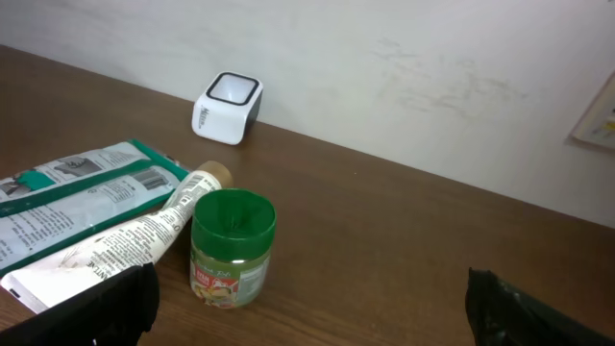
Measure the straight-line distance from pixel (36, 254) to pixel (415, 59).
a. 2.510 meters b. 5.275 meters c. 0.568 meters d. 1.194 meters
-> c.
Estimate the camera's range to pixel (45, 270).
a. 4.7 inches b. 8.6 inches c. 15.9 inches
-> b.
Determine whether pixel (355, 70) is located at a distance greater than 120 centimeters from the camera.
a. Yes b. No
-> b.
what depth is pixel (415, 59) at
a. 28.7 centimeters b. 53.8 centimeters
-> b.
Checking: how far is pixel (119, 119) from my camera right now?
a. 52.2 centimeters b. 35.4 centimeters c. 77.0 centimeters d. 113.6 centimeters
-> a.
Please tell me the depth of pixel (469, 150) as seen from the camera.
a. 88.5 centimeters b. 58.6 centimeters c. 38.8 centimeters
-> b.
